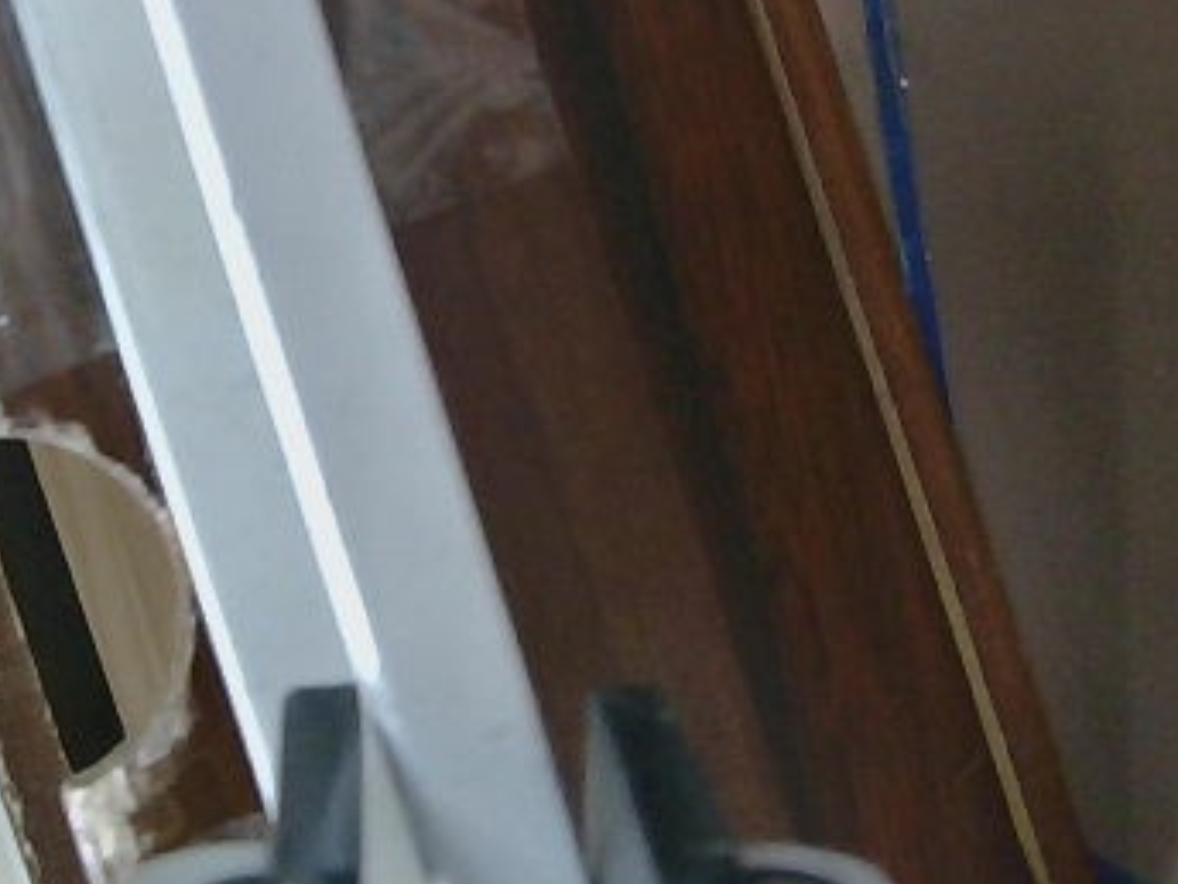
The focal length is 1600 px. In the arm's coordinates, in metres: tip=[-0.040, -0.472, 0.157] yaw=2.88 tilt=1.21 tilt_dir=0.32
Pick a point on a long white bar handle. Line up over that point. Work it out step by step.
Long white bar handle: at (214, 375)
Spot straight below the gripper: right of the image
Gap right in the image ≈ -0.042 m
Gap up in the image ≈ 0.021 m
Image right, in the arm's axes = (cos(yaw), sin(yaw)) = (cos(2.88), sin(2.88)) = (-0.966, 0.259)
Image up, in the arm's axes = (-sin(yaw), cos(yaw)) = (-0.259, -0.966)
Move = gap right × image right + gap up × image up = -0.042 × (-0.966, 0.259) + 0.021 × (-0.259, -0.966) = (0.035, -0.031) m
Goal = tip + move = (-0.040, -0.472) + (0.035, -0.031) = (-0.005, -0.503) m
Distance to move = √(0.035² + (-0.031)²) = 0.047 m
Already lined up (within 0.02 m)? 0.047 ≥ 0.02, so no
